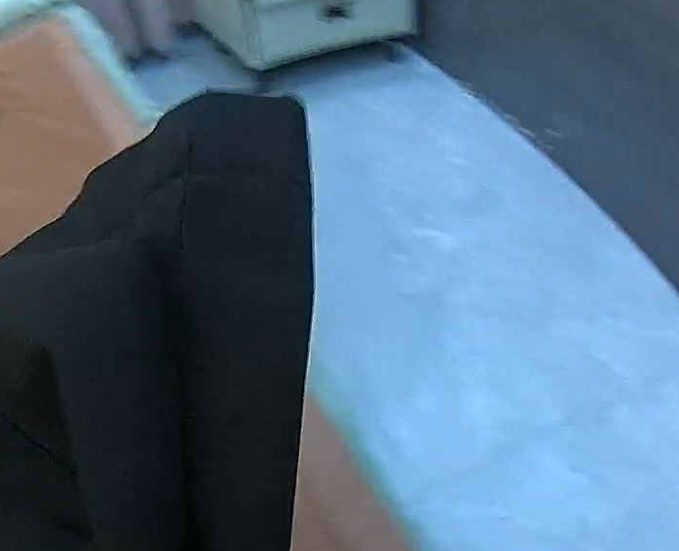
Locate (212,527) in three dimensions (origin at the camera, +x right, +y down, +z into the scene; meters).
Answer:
(-0.019, 0.039, 0.089)

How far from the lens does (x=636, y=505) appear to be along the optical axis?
2.775 ft

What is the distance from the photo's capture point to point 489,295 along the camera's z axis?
112.2 cm

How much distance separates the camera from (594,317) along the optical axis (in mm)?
1109

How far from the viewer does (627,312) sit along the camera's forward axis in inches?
44.31

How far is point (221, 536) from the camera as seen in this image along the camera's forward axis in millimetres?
89

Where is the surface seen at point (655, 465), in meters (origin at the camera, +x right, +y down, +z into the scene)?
(0.544, 0.271, 0.897)

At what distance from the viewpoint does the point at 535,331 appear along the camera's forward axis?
107.2cm

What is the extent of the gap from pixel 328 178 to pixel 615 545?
909 mm

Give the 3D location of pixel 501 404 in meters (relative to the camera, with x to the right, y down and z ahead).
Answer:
(0.268, 0.194, 0.963)

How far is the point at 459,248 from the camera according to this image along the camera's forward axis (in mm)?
1201

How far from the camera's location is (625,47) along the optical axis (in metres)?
1.114

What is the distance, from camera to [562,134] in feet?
4.481

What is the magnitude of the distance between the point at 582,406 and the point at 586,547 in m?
0.247
